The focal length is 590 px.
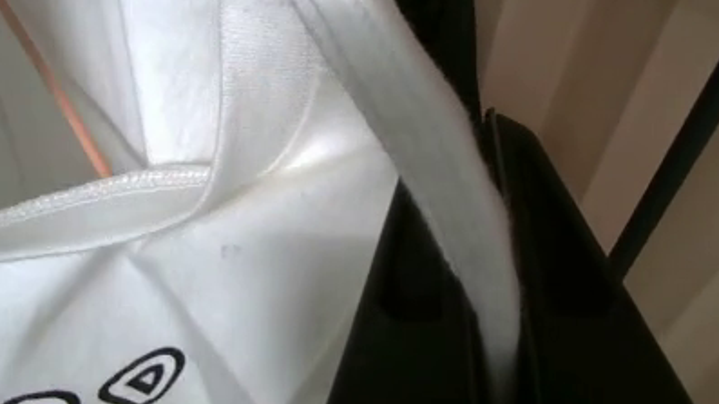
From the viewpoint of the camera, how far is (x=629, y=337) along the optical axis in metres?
0.076

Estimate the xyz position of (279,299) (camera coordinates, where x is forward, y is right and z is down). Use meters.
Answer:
(0.179, -0.023, 0.029)

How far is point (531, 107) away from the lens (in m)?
0.854

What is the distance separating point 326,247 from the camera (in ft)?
0.559

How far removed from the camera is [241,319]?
18.6cm

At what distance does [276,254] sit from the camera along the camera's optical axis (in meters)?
0.176

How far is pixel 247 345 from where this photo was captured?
18.8cm

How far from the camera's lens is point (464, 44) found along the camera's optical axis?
0.774 meters

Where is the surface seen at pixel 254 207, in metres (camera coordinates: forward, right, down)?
(0.174, -0.030, 0.001)

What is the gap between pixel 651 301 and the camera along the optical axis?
94.2cm

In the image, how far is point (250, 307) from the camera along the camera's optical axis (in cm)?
18.3
